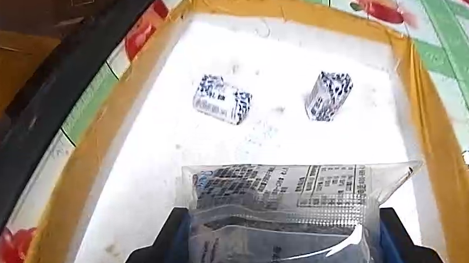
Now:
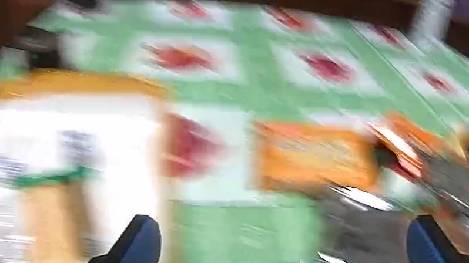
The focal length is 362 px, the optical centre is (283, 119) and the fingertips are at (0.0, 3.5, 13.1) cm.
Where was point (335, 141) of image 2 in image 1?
out of view
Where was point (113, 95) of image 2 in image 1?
[351, 37]
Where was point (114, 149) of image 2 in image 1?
[354, 97]
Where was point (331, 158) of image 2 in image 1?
out of view
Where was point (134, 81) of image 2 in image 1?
[378, 29]
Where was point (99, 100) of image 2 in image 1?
[333, 38]
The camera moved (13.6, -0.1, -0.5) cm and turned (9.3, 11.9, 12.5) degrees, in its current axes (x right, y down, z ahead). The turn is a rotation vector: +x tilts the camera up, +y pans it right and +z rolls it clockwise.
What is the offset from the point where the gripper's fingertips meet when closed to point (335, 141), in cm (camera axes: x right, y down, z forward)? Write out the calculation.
In image 1: out of view, so can't triangulate
Estimated depth ≈ 31.9 cm
Right of the camera = (x - centre x) × depth / focal length = (335 - 283) × 31.9 / 362 = 4.6 cm
Down from the camera = (y - centre y) × depth / focal length = (141 - 119) × 31.9 / 362 = 1.9 cm
From the fingertips = (right, down, depth) - fingertips = (4.6, 1.9, 31.9) - (0.0, 3.5, 13.1) = (4.6, -1.6, 18.8) cm
Between the fingers? no
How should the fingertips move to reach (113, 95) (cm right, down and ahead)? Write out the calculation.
In image 1: (351, 37)
Lens distortion: too large to triangulate
Estimated depth ≈ 30.1 cm
Right of the camera ≈ -15.4 cm
Down from the camera ≈ -2.2 cm
From the fingertips = (right, down, depth) - fingertips = (-15.4, -2.2, 30.1) - (0.0, 3.5, 13.1) = (-15.4, -5.7, 17.0) cm
Between the fingers? no
